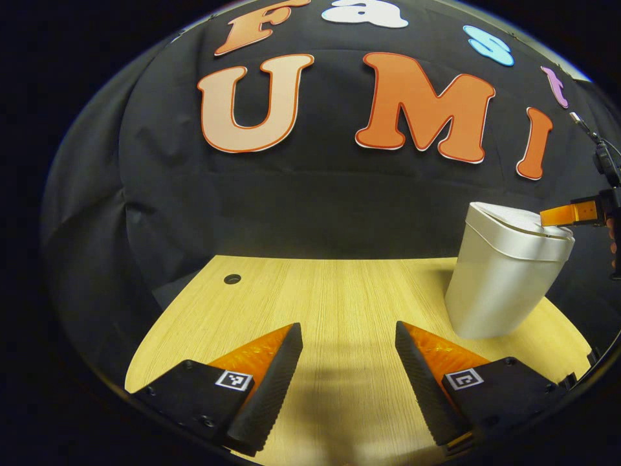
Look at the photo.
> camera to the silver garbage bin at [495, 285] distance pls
22.7 cm
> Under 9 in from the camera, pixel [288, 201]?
Nope
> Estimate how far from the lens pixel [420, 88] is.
31.0 cm
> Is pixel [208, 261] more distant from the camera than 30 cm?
Yep
